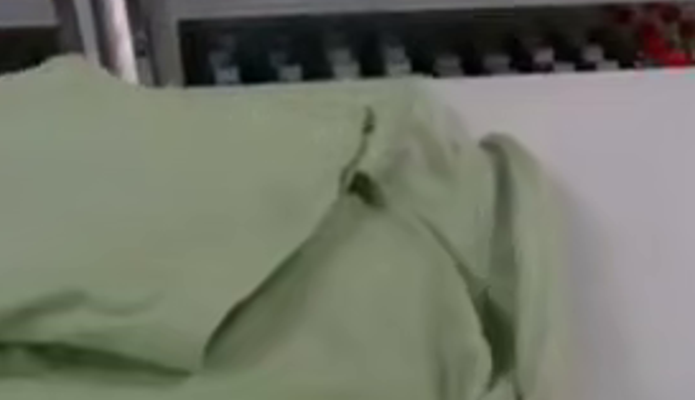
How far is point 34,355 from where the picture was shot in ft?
0.928

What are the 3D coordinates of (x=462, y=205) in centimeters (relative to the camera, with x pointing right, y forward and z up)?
(4.6, 33.6, -0.2)

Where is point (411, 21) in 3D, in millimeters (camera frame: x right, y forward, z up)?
(95, 1236, 253)

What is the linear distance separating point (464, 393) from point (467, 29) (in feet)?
3.421

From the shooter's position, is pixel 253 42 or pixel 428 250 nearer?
pixel 428 250

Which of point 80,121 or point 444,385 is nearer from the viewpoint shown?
point 444,385

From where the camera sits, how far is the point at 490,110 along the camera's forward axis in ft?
1.474

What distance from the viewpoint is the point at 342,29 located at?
1.214 m

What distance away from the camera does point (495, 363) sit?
261mm

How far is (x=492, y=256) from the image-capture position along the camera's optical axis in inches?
12.24

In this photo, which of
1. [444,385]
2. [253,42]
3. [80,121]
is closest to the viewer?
[444,385]

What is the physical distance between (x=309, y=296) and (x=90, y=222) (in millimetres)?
97

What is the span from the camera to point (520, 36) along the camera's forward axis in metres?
1.242

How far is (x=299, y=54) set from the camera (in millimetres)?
1198

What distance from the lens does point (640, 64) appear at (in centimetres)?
111.9

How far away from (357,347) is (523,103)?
0.748 feet

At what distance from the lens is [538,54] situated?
117.5 centimetres

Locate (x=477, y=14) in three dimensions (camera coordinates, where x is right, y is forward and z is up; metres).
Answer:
(0.194, 1.254, 0.271)

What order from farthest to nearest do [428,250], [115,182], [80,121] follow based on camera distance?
1. [80,121]
2. [115,182]
3. [428,250]

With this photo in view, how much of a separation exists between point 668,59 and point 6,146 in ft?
2.913

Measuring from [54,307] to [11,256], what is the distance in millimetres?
44

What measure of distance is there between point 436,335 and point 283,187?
10.6 cm
